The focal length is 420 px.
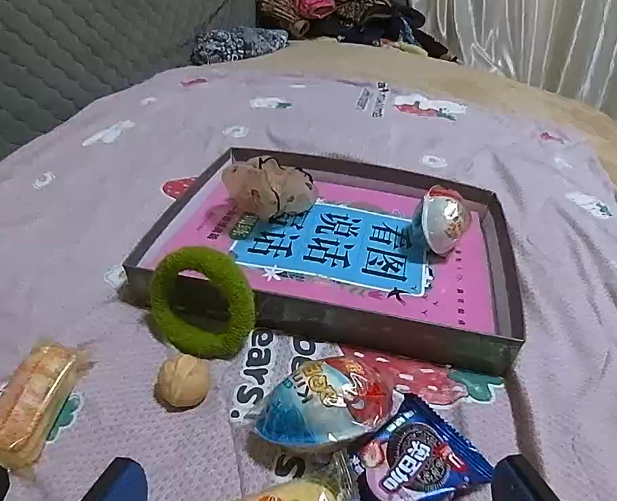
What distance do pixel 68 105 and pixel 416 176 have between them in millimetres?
742

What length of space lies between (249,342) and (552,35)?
263.7 centimetres

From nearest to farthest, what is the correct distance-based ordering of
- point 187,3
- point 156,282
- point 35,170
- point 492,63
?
point 156,282 → point 35,170 → point 187,3 → point 492,63

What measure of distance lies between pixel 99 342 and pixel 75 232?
0.544 feet

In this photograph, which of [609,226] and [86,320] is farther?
[609,226]

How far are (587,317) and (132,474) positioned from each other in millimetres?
370

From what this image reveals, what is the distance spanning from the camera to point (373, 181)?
0.458 meters

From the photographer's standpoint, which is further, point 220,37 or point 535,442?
point 220,37

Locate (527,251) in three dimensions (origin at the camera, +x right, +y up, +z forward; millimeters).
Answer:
(221, 7, 385)

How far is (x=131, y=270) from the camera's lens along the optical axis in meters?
0.301

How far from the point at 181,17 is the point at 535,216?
44.88 inches

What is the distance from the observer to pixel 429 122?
26.17 inches

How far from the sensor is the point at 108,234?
1.249 ft

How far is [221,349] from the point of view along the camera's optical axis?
0.875 feet

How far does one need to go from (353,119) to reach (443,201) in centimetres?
32.2

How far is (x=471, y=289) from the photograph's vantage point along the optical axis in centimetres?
33.3

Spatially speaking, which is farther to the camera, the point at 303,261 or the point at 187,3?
the point at 187,3

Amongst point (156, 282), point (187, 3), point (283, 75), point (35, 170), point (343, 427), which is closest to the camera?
point (343, 427)

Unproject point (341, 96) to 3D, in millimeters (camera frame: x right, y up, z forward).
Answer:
(58, 294, 751)

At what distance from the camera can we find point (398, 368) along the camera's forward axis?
26.7cm

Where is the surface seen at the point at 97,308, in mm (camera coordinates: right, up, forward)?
(-167, -39, 299)

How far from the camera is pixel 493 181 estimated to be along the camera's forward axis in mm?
496

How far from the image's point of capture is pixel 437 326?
0.261m
